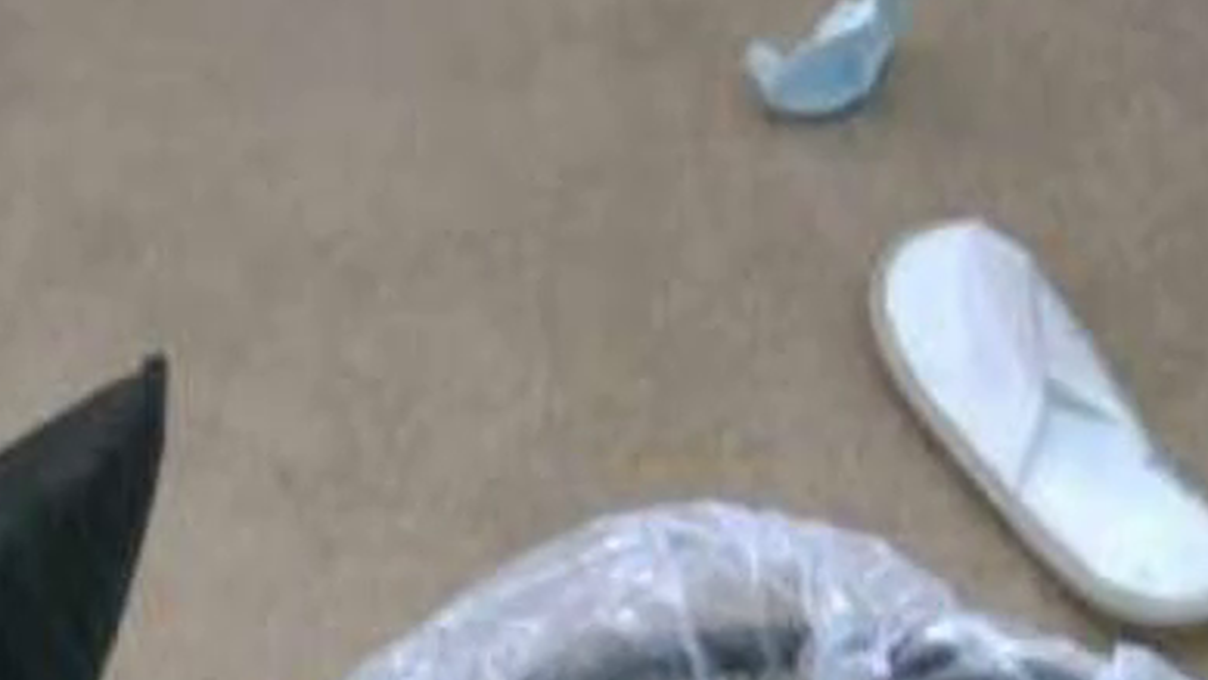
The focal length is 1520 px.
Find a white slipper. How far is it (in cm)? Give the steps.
Position in the image: (998, 364)
Edges: (901, 243), (1197, 623)
Size in the image = √((1197 - 901)² + (623 - 243)²) = 482 px
Actual size ≈ 24.0 cm
Distance from the camera = focal length · actual size / size in the image = 1520 · 24.0 / 482 = 75.7 cm
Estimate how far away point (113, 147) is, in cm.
99.1
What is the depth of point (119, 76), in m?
1.058
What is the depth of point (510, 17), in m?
1.093
